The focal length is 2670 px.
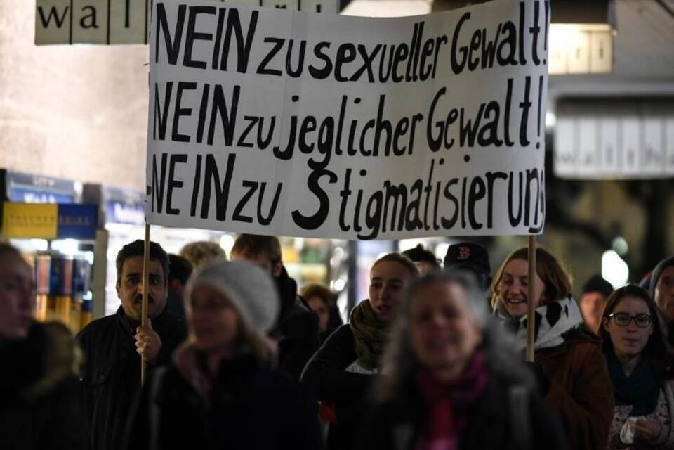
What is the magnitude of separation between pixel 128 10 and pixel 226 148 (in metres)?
3.25

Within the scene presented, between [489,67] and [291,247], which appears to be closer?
[489,67]

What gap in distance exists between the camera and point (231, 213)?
12447 millimetres

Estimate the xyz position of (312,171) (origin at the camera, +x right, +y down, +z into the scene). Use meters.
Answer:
(-0.11, -0.25, 12.65)

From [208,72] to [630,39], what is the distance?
17.2 meters

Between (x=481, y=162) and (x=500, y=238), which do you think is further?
(x=500, y=238)

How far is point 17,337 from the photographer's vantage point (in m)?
8.22

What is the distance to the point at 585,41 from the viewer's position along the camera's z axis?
23260mm

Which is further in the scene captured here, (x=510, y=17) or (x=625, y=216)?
(x=625, y=216)

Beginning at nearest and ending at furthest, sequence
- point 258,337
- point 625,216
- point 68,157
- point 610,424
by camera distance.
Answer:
1. point 258,337
2. point 610,424
3. point 68,157
4. point 625,216

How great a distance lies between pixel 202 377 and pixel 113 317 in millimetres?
4938

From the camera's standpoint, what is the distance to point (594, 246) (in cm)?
6501

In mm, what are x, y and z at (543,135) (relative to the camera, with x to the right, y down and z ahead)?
(915, -397, 11870)

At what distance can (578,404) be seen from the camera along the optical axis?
11.5 m

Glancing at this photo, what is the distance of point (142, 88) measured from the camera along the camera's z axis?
2320 cm

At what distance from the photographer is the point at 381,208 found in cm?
1249

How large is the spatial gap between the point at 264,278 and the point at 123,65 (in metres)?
14.4

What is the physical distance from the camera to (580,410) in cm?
1126

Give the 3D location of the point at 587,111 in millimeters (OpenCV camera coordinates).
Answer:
(3344, -1515, 35721)

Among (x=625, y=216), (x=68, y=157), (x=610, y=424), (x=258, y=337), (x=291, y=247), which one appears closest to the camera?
(x=258, y=337)

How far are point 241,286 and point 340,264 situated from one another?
2531 centimetres

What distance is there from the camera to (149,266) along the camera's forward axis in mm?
12379

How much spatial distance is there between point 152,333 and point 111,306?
643 centimetres
